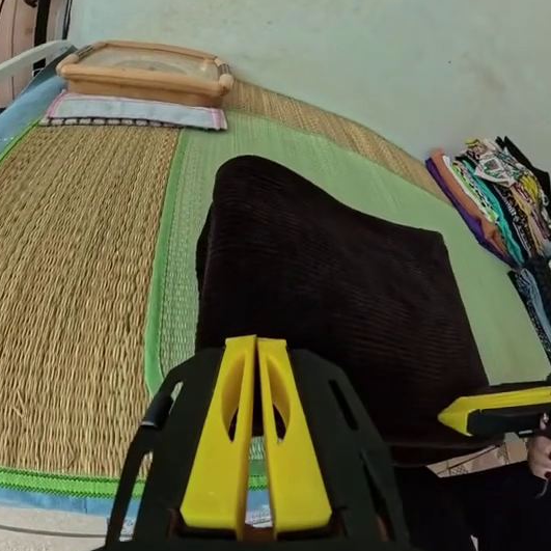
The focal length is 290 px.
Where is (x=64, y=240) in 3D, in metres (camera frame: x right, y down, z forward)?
(-0.277, -0.063, 0.335)

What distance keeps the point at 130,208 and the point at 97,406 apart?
296mm

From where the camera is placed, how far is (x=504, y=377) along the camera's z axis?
23.90 inches

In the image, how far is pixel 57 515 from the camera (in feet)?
0.501

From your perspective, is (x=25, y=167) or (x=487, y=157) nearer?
(x=25, y=167)

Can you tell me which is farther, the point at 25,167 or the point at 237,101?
the point at 237,101

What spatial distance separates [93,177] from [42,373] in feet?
1.106

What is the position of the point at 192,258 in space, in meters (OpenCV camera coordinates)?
(-0.113, -0.026, 0.396)

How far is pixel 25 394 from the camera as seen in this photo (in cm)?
20.5

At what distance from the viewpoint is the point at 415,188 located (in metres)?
1.022

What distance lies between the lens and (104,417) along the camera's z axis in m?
0.227

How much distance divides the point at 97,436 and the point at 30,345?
0.126 metres

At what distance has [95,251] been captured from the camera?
1.125 feet

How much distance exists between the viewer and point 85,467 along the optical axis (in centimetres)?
18.9

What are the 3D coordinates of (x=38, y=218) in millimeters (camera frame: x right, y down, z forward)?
(-331, -104, 339)

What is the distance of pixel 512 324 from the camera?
811 millimetres

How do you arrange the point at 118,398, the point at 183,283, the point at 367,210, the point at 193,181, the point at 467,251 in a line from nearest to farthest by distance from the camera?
the point at 118,398, the point at 183,283, the point at 193,181, the point at 367,210, the point at 467,251

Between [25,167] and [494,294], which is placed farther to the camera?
[494,294]

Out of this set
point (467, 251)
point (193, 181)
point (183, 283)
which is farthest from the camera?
point (467, 251)

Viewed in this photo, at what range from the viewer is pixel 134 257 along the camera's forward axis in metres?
0.360

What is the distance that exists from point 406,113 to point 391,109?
0.238 feet

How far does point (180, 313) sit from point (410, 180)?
1040 millimetres

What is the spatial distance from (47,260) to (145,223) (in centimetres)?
14.8
